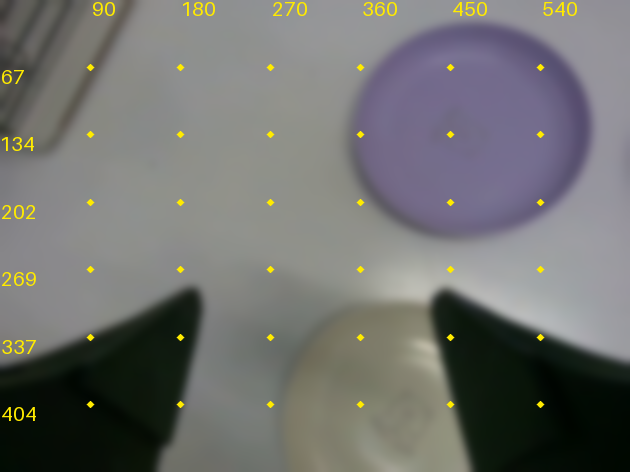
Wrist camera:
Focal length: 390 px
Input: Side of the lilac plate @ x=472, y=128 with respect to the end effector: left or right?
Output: Right
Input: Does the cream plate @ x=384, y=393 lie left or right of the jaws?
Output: Right
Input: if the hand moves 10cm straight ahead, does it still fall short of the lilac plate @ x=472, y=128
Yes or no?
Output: Yes
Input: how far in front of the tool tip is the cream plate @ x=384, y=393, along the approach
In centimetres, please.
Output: About 3.5cm
